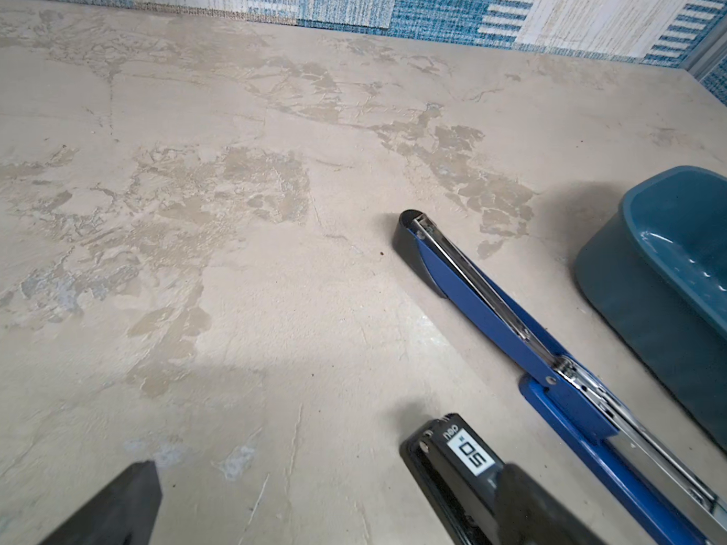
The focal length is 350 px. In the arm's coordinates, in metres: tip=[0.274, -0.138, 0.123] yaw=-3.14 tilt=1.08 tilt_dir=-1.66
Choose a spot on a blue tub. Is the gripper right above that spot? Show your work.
Blue tub: at (718, 290)
Where the gripper would land: (284, 516)
Offset right in the picture ≈ 0.380 m
Offset up in the picture ≈ 0.160 m
Picture right, in the arm's axes = (cos(yaw), sin(yaw)) = (cos(-3.14), sin(-3.14)) = (-1.000, -0.002)
Picture up, in the arm's axes = (-sin(yaw), cos(yaw)) = (0.002, -1.000)
Move = offset right × picture right + offset up × picture up = 0.380 × (-1.000, -0.002) + 0.160 × (0.002, -1.000) = (-0.380, -0.161) m
Goal = tip + move = (0.274, -0.138) + (-0.380, -0.161) = (-0.106, -0.299) m
Distance to move = √((-0.380)² + (-0.161)²) = 0.413 m
Lined up (within 0.02 m)? 0.413 ≥ 0.02, so no
